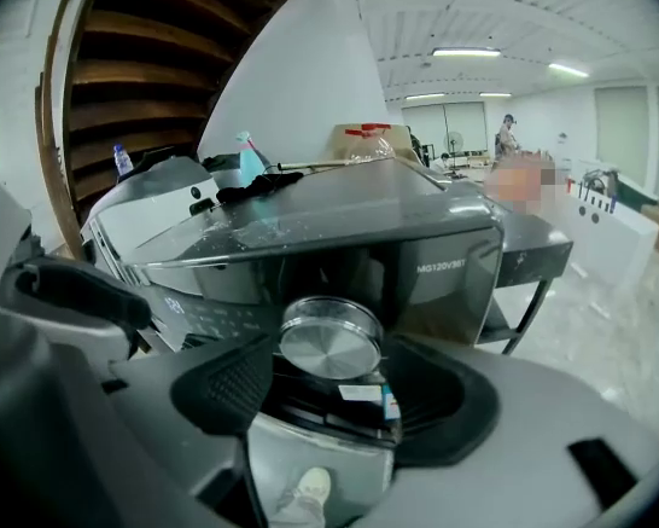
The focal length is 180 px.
**Find the depth of the dark washing machine near (342, 227). In mm, please. Answer in JSON.**
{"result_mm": 100}

**Order the silver dial near (330, 344) and the spot at pixel (396, 117) by distance to the camera: which is closest? Answer in JSON.**
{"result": "silver dial near (330, 344)"}

**Quick one: depth of the spot at pixel (418, 312) (mm)? Answer in JSON.**
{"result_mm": 99}

**Looking at this photo, what's the depth of the spot at pixel (235, 132) (mm)? Answer in JSON.**
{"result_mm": 1255}

**Tell me the distance from the viewpoint to the spot at pixel (484, 277). In mm, please. Answer in JSON.**
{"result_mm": 83}

**Give me the direct distance from the spot at pixel (362, 260) to the dark washing machine near (342, 227). In mm, please. Answer in JSON.**
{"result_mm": 23}

**Depth reading at the spot at pixel (421, 203) (mm)? Answer in JSON.**
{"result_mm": 103}

**Camera distance of the spot at pixel (361, 146) (mm)? Answer in JSON.**
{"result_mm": 730}

